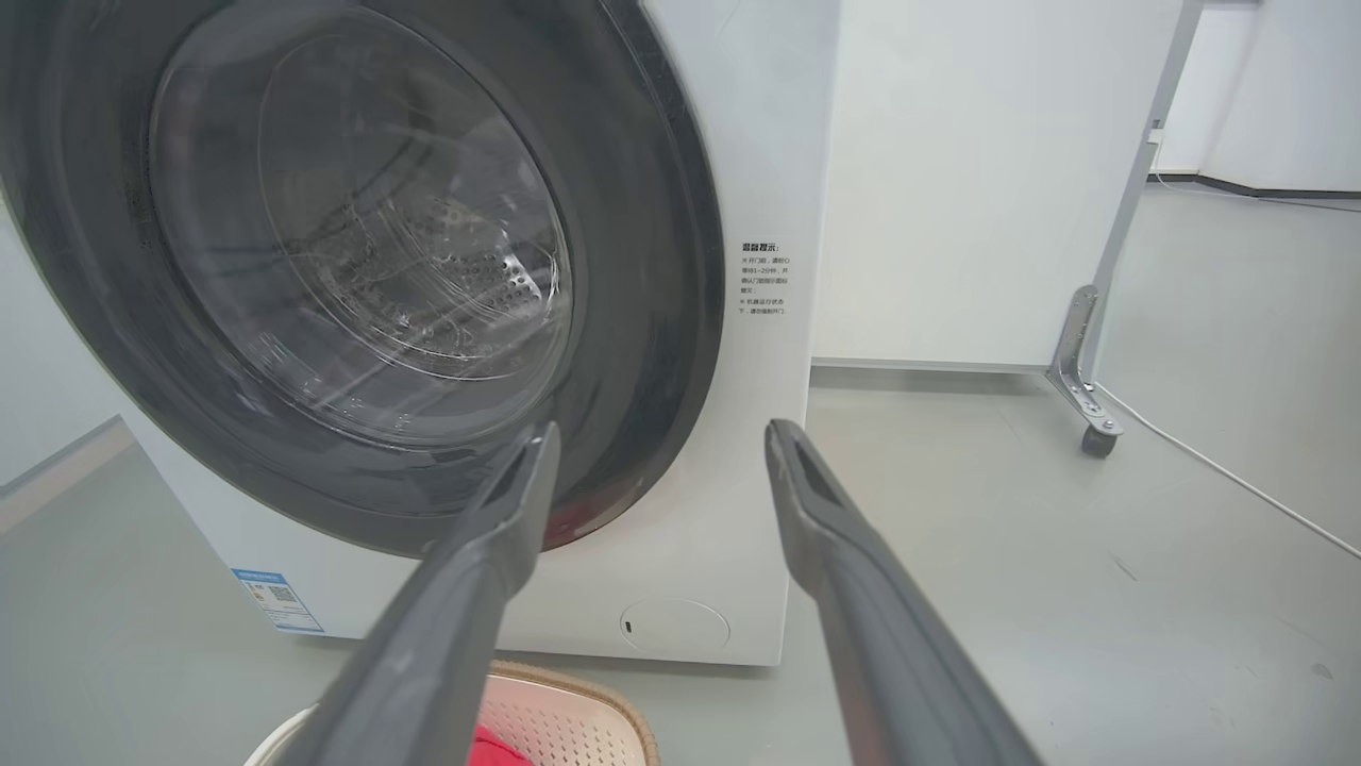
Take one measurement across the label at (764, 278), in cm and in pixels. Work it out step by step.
Real size ≈ 4.6 cm
Opposite edges: (762, 316), (766, 242)
Size in the image = √((766 − 762)² + (316 − 242)²) = 74 px
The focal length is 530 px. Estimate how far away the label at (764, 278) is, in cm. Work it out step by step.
Depth = focal length × real size ÷ size in the image = 530 × 4.6 ÷ 74 = 32.9 cm
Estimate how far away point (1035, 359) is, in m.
0.938
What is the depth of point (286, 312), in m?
0.409
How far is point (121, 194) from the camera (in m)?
0.329
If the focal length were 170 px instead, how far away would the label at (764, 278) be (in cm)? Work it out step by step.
Depth = focal length × real size ÷ size in the image = 170 × 4.6 ÷ 74 = 10.6 cm
